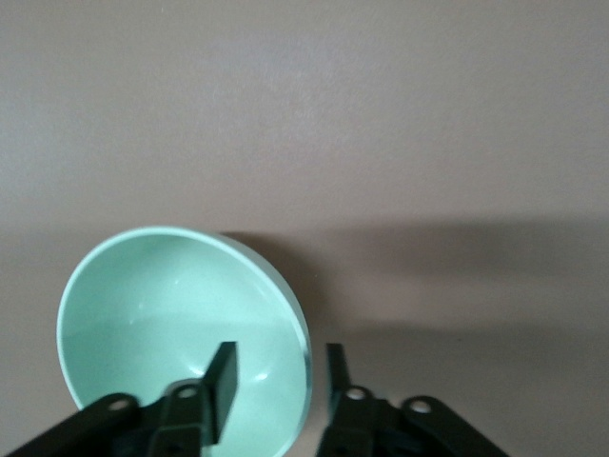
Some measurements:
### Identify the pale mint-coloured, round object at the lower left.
It is a bowl.

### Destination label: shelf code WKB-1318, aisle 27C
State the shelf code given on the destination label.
The shelf code is WKB-1318.

### Which lies at the greater depth: the point at (571,307) or the green bowl near (163,314)?
the green bowl near (163,314)

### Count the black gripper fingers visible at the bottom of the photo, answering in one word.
Two

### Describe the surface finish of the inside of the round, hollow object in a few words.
Smooth, glossy and unpatterned

### Work out how far the point at (67,255) is from the camera's viewpoint.
approximately 24.4 centimeters

